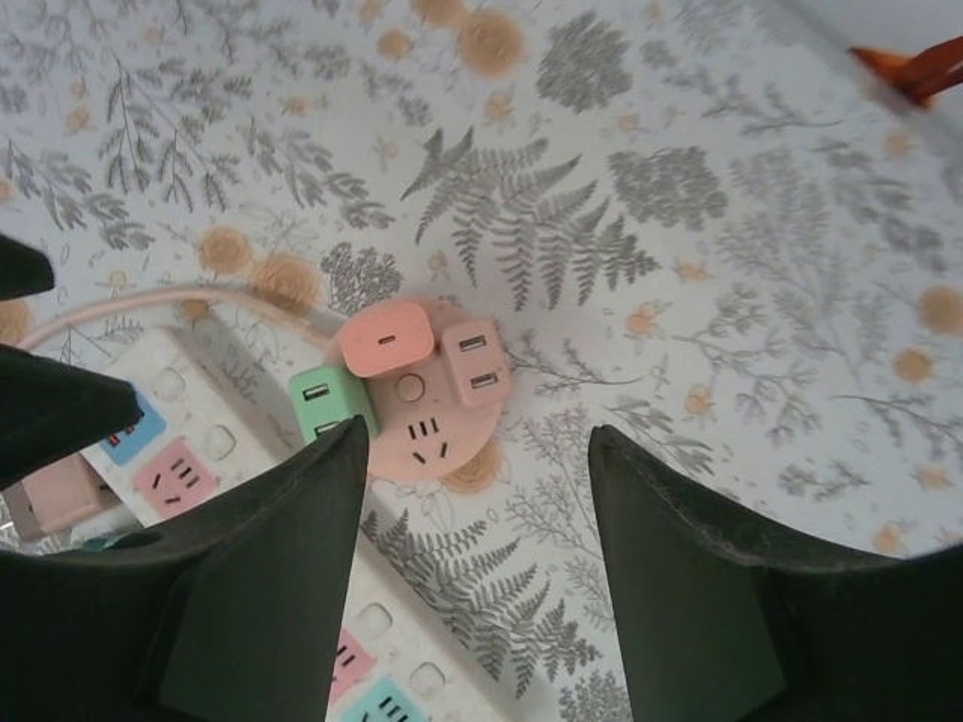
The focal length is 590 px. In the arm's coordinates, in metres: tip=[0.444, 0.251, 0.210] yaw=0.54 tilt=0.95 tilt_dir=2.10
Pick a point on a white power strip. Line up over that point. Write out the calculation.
White power strip: at (199, 442)
Spot straight below the gripper: (477, 419)
Error right in the image ≈ -0.149 m
Error up in the image ≈ -0.013 m
Image right, in the arm's axes = (cos(yaw), sin(yaw)) = (cos(0.54), sin(0.54)) = (0.858, 0.514)
Image up, in the arm's axes = (-sin(yaw), cos(yaw)) = (-0.514, 0.858)
Move = error right × image right + error up × image up = -0.149 × (0.858, 0.514) + (-0.013) × (-0.514, 0.858) = (-0.121, -0.088) m
Goal = tip + move = (0.444, 0.251) + (-0.121, -0.088) = (0.323, 0.163) m
Length of the move = √((-0.121)² + (-0.088)²) = 0.150 m
Lined up to begin with (within 0.02 m)? 0.150 ≥ 0.02, so no
